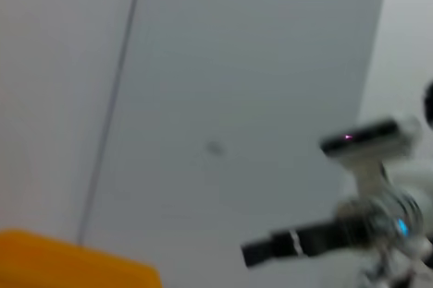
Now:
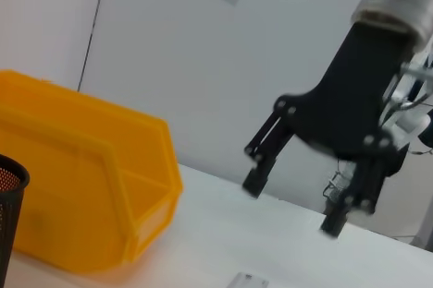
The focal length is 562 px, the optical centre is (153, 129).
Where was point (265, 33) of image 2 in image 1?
[287, 219]
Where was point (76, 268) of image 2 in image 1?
out of view
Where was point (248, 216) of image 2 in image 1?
out of view
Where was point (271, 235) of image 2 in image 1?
out of view
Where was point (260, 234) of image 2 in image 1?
out of view
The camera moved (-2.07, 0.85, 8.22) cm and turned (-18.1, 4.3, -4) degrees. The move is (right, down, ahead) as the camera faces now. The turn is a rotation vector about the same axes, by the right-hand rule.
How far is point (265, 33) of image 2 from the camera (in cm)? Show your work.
In image 1: (287, 219)
Lens distortion: small
Without the rotation = (287, 219) rotated by (18.1, -4.3, 4) degrees = (242, 48)
Shift in x = 242 - 265 = -23 px
Pixels from centre = 242 - 153 = 89 px
Depth = (focal length · move right - pixels from centre · move ahead) / shift = (562 · (-2.07) - 89 · 8.22) / (-23) = (-1163.34 - 731.58) / (-23) = -1894.92 / (-23) = 82.4 cm
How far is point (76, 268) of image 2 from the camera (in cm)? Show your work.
In image 1: out of view, so can't triangulate
Depth ≈ 44.8 cm
